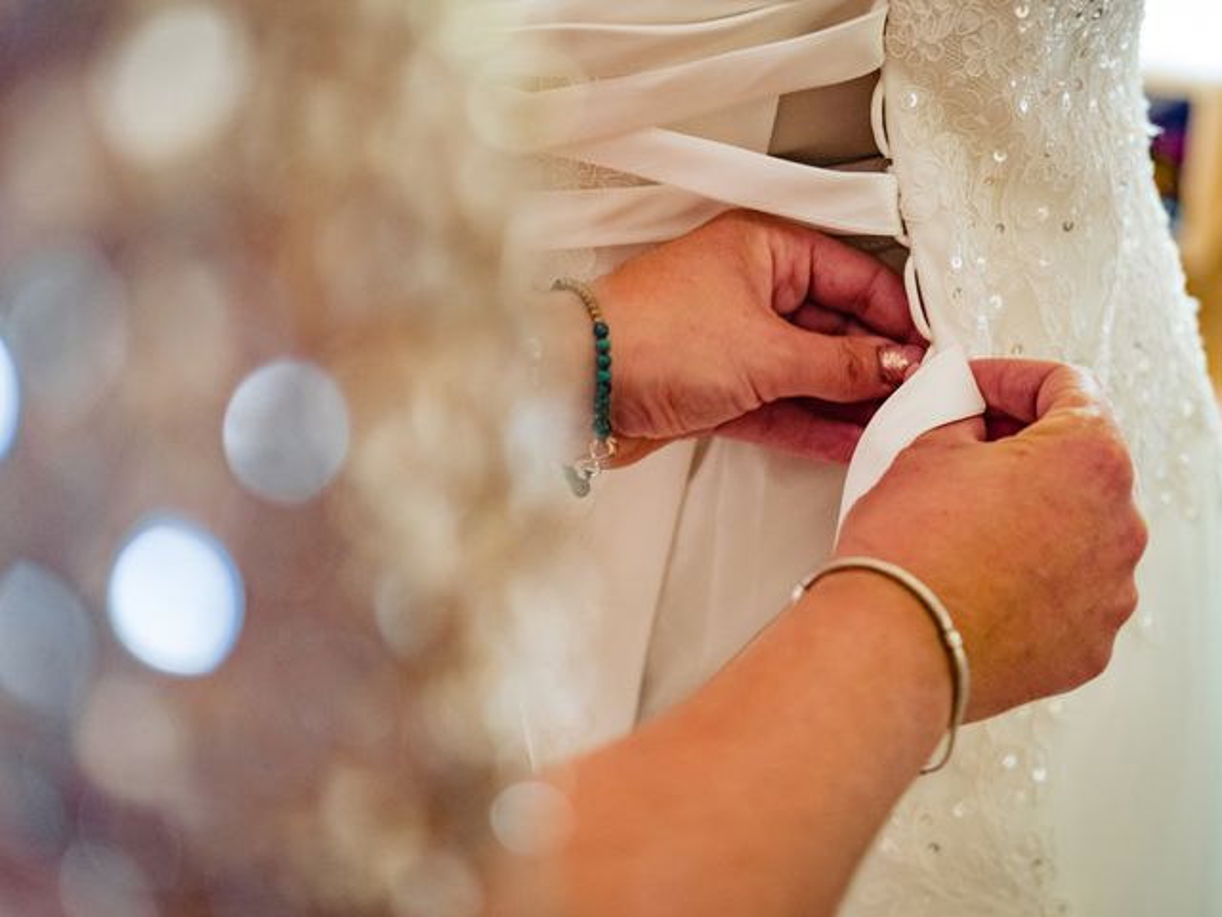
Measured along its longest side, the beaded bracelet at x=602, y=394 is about 6.6 centimetres.
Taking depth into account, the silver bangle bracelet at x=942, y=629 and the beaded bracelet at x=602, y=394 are 16.5 centimetres apart.
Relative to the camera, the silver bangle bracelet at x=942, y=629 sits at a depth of 43.5 centimetres.
